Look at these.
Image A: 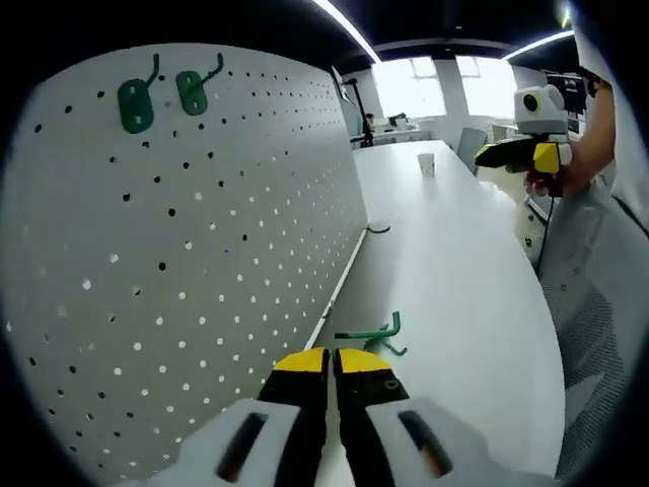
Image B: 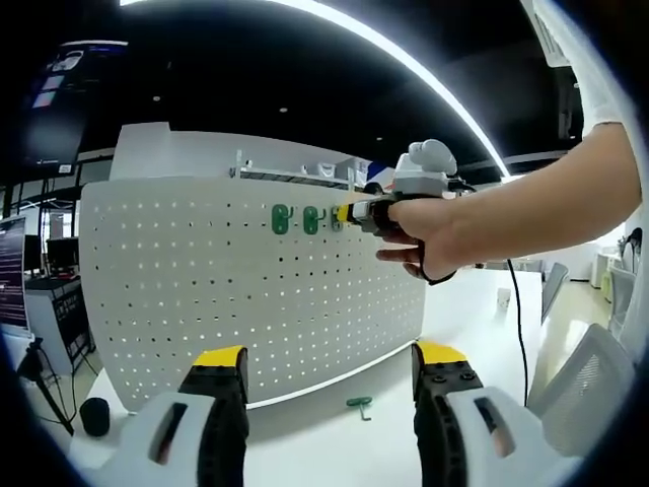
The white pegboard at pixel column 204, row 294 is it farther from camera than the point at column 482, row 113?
Nope.
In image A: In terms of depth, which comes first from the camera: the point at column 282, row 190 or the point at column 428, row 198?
The point at column 282, row 190.
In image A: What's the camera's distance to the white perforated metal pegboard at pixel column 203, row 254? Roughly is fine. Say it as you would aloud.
Fourteen centimetres.
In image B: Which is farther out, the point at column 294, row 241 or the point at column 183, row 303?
The point at column 294, row 241.
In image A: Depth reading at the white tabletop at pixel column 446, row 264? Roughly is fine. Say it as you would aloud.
Thirty-three centimetres.
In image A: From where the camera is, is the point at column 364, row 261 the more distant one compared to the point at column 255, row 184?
Yep.
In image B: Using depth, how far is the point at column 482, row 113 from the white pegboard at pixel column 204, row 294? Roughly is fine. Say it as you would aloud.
Three hundred seventy-seven centimetres.
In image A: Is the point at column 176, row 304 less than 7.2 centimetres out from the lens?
Nope.
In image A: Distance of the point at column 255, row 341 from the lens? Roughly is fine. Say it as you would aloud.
Eighteen centimetres.
